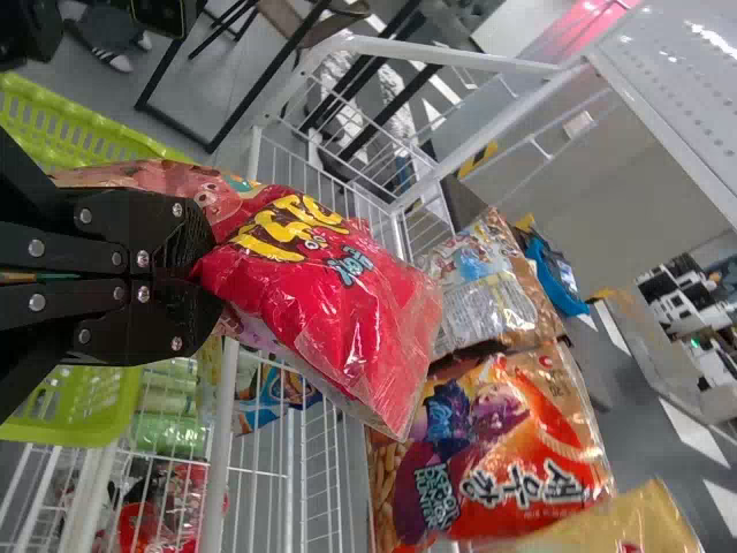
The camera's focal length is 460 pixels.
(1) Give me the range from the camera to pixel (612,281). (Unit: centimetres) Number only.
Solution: 233
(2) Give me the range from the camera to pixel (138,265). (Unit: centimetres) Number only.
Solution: 13
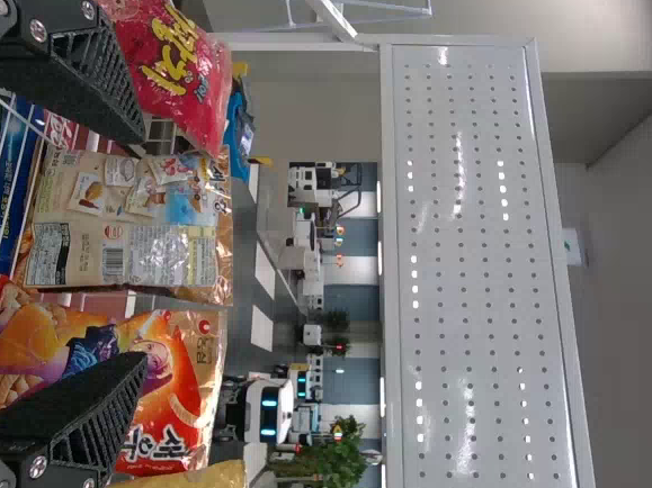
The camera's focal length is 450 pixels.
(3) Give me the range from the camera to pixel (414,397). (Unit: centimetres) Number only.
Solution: 43
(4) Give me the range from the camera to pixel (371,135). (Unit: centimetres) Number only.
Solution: 233
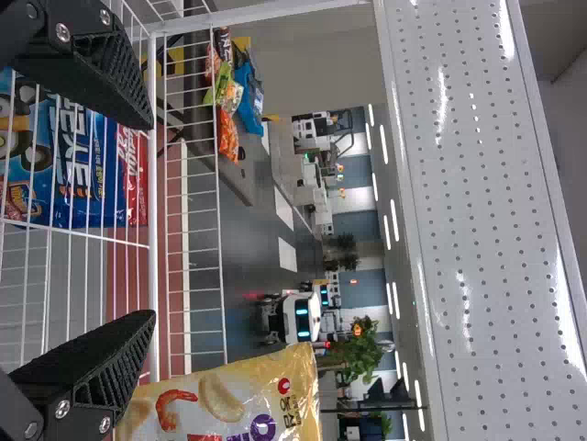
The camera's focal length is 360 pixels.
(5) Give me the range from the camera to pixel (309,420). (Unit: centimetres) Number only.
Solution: 38
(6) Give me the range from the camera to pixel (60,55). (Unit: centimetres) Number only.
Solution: 10
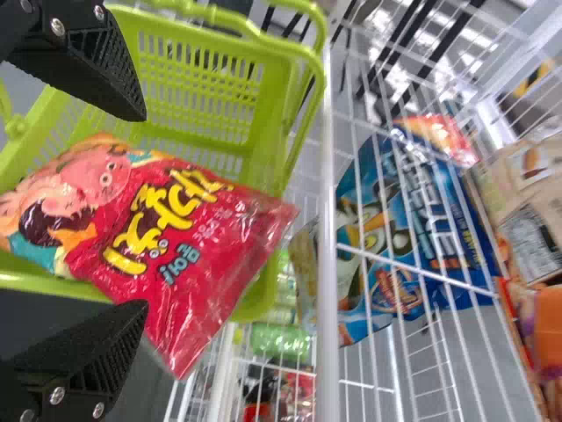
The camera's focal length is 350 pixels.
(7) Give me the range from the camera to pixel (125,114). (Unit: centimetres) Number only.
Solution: 15
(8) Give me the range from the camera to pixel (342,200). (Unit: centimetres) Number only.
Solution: 50
